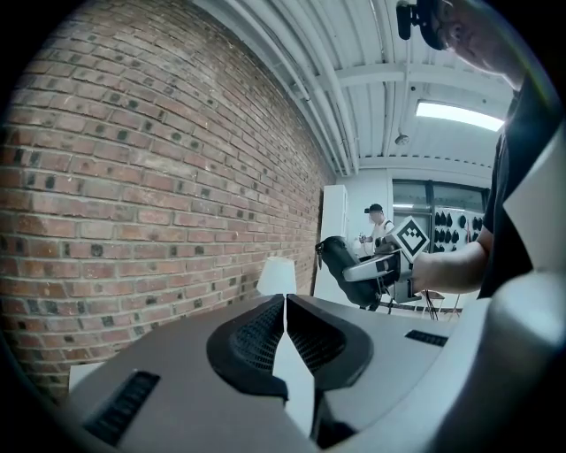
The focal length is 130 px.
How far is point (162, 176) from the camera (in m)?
0.353
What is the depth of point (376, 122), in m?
1.464
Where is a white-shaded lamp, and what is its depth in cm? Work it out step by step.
Position in the image: (278, 274)
Edges: (260, 276), (295, 274)
Apparent span = √((295 - 260)² + (276 - 274)²) = 35 px
Physical span ≈ 17.8 cm
Distance from the camera = focal length × physical span / apparent span = 130 × 17.8 / 35 = 66.1 cm
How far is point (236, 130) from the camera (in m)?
0.591
